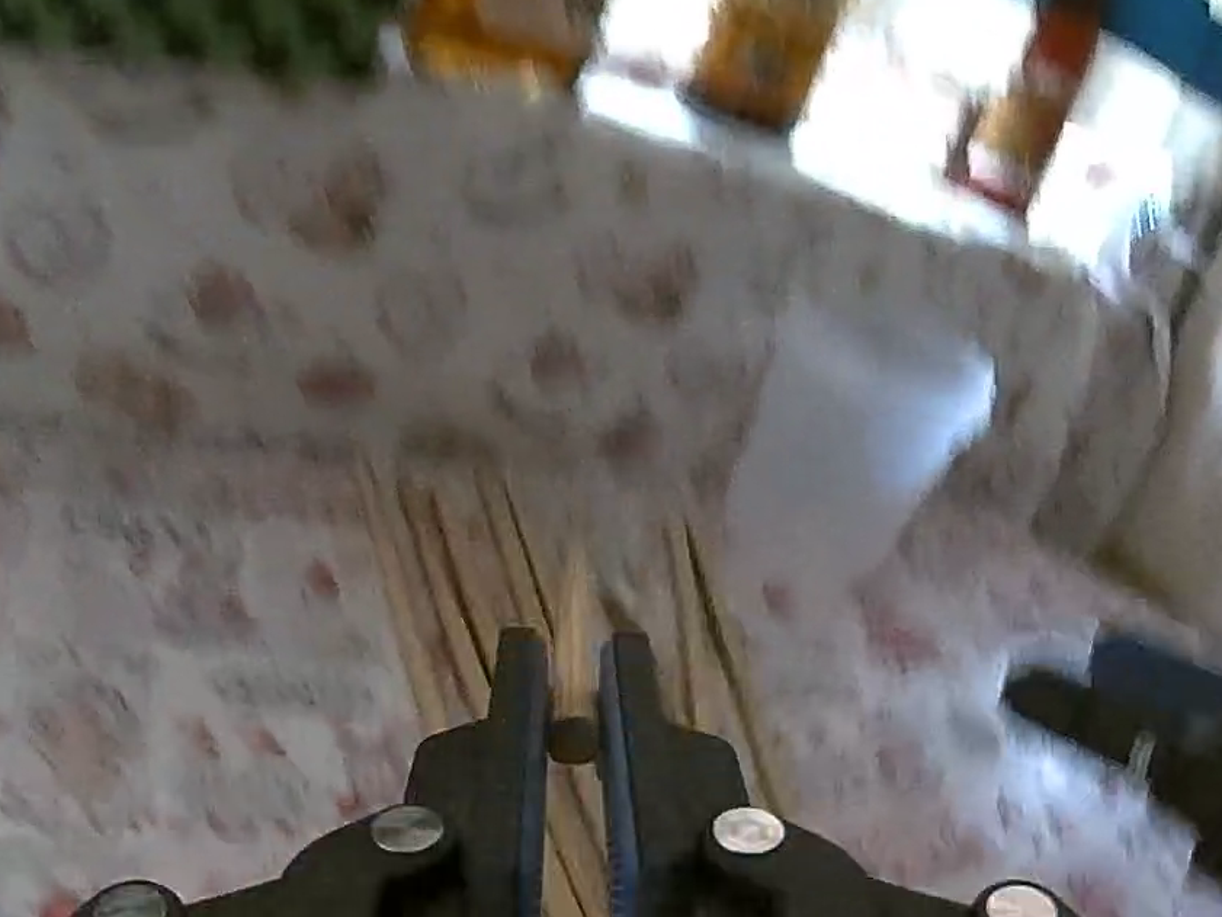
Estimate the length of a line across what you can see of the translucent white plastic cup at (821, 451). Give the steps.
Actual span ≈ 8.0 cm
Opposite edges: (750, 429), (935, 486)
Span in the image = sqrt((935 - 750)^2 + (486 - 429)^2) = 194 px
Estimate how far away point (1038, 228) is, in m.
0.474
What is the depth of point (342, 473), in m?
0.332
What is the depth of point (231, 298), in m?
0.289
